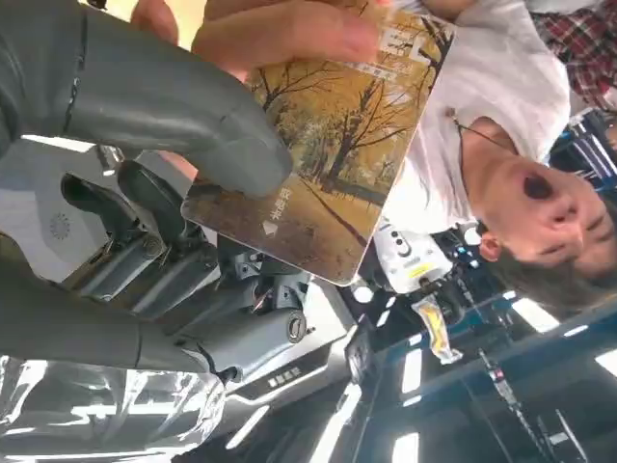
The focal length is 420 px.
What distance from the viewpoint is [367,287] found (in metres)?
2.091

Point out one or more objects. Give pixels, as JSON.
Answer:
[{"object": "card", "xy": [329, 155]}]

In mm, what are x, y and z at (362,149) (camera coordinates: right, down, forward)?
(16, -25, 128)

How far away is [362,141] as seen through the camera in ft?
0.421

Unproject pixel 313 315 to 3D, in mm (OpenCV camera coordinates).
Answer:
(72, 1384, 6866)

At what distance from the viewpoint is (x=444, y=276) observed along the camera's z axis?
1.997 meters

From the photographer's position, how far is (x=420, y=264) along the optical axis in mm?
1915

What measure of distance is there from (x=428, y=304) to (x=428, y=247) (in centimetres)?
25.6

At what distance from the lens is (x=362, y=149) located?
5.04 inches

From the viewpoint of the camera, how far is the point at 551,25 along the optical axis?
2196 mm

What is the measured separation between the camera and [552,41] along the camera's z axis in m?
2.248

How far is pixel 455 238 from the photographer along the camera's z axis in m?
2.023
